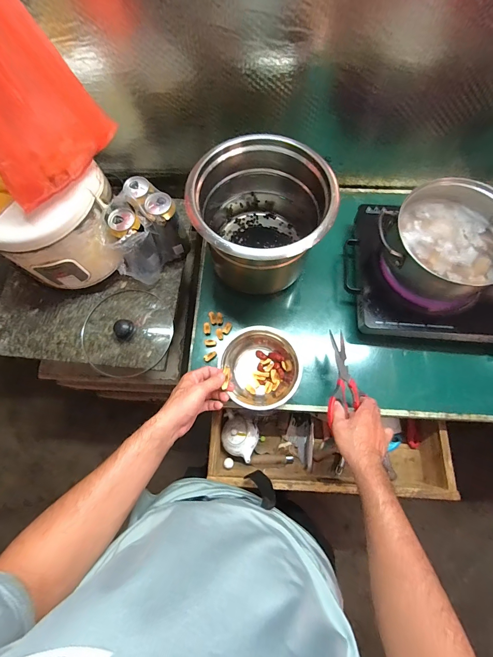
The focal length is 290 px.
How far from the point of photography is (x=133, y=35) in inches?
20.41

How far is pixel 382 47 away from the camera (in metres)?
0.565

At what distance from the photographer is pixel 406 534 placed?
0.367m

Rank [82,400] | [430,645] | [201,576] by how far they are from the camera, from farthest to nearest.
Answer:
1. [82,400]
2. [430,645]
3. [201,576]

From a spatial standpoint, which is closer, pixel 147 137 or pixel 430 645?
pixel 430 645

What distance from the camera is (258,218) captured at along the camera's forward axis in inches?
28.07

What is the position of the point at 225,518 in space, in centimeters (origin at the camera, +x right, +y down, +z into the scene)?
(-2.5, 22.3, 34.3)

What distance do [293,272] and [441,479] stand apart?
55.9 cm

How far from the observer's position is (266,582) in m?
0.275

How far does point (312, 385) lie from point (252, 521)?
0.330m

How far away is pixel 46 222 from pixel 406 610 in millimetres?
755

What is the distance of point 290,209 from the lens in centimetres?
70.8

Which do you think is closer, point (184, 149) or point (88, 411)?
point (184, 149)

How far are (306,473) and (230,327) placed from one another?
15.63 inches

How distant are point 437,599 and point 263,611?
21.3 centimetres

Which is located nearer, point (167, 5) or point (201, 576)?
point (201, 576)

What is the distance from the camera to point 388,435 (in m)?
0.508

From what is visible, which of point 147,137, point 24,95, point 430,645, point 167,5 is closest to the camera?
point 430,645

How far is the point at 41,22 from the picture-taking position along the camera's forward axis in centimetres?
50.1

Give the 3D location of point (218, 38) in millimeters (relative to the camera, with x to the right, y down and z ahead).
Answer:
(-48, -509, 513)

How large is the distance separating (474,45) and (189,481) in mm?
945

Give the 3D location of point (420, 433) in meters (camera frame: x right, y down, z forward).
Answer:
(0.430, 0.260, 0.724)

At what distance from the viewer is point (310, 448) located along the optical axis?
0.717m
